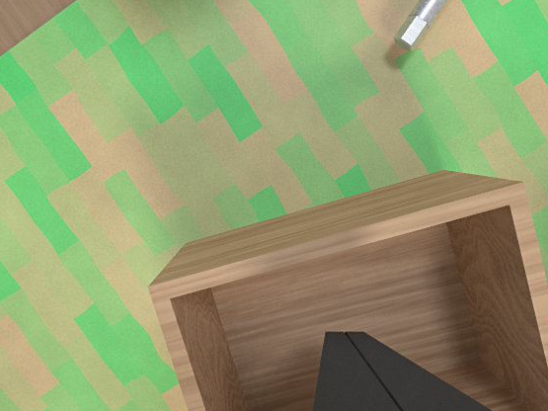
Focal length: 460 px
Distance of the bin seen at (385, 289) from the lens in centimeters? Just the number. 19.6
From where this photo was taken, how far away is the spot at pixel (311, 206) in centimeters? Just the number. 19.4
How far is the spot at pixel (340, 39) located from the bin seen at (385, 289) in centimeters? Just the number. 10.4
